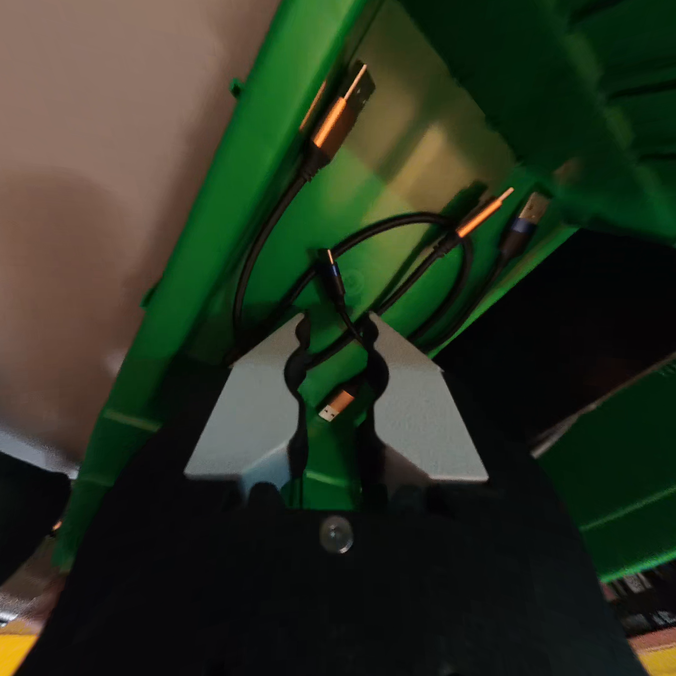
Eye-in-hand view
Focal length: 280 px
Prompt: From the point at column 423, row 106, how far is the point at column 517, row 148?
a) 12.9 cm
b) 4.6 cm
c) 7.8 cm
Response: b

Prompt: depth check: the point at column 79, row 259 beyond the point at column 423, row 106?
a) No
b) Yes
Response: b

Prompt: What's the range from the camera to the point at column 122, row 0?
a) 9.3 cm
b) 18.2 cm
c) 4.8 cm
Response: a

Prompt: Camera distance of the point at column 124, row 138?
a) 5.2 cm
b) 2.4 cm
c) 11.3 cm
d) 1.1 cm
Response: c

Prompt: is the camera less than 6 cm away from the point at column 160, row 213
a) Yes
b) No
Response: b

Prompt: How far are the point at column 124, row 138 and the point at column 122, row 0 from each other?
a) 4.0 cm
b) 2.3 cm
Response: a

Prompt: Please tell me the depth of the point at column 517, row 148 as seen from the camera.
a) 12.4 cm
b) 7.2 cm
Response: a

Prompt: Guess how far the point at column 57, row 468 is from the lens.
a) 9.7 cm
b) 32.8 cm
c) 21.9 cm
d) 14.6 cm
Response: c

